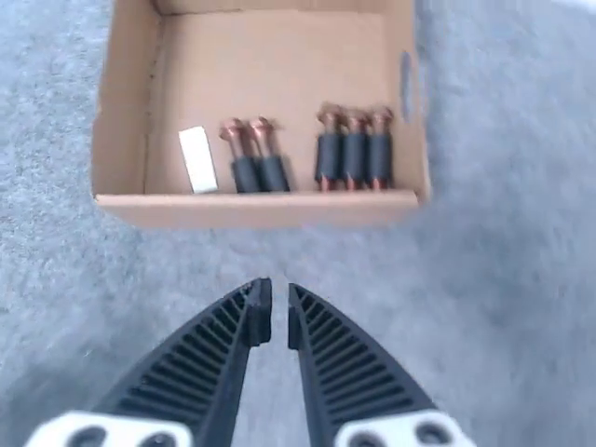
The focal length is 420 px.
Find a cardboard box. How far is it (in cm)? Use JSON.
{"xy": [191, 62], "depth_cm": 33.4}
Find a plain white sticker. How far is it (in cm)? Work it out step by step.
Position in the image: (193, 139)
Endpoints: (185, 163), (211, 157)
Span in the image = sqrt((211 - 185)^2 + (163 - 157)^2) = 27 px
Physical span: about 2.0 cm
Distance from the camera = focal length * physical span / span in the image = 420 * 2.0 / 27 = 31.1 cm
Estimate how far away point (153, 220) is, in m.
0.267
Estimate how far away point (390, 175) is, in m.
0.303
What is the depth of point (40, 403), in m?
0.277
